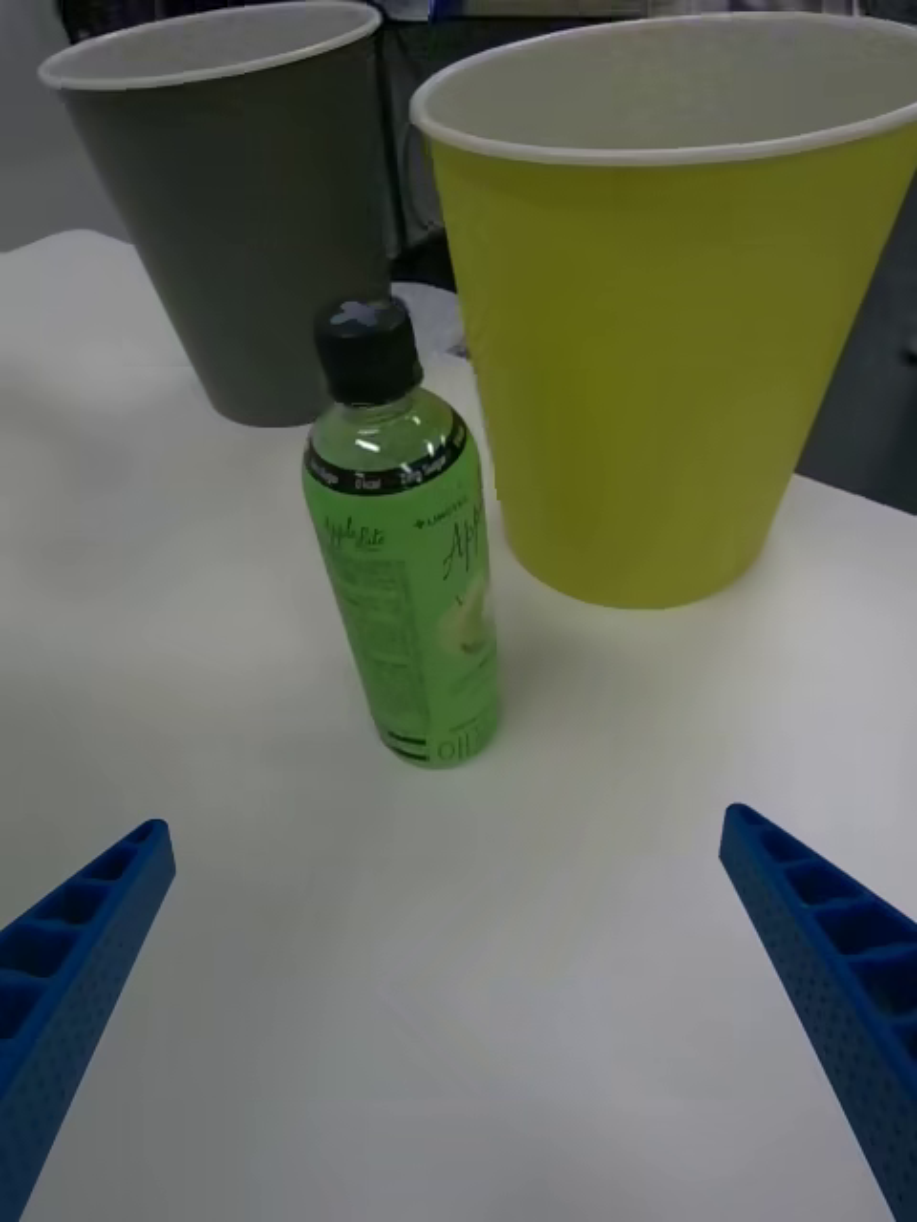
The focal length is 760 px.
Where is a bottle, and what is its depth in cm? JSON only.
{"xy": [392, 493], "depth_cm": 23.8}
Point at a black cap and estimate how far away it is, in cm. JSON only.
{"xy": [358, 350], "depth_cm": 21.7}
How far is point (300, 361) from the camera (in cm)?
53.1
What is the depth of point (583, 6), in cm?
165.3
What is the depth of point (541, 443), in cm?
34.9
